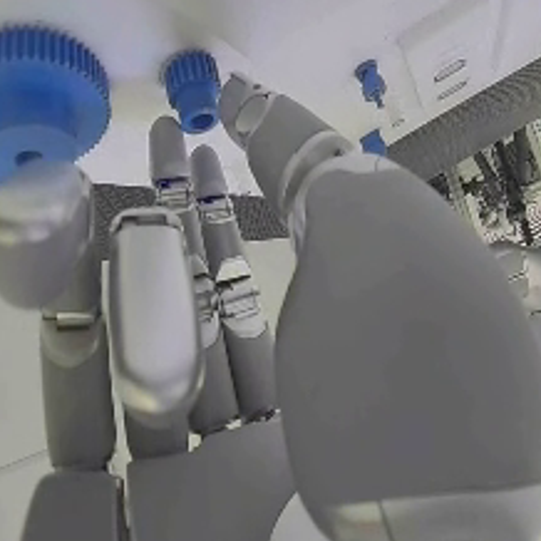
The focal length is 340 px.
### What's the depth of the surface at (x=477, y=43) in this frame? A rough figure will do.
6in.

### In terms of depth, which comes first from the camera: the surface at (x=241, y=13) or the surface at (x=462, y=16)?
The surface at (x=241, y=13).

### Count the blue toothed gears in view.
There are two blue toothed gears.

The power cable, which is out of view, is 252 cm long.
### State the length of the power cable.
252 cm

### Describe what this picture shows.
A grey robotic hand reaches toward a white surface that holds blue toothed gears and some smaller blue parts.

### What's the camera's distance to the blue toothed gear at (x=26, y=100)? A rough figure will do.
3in.

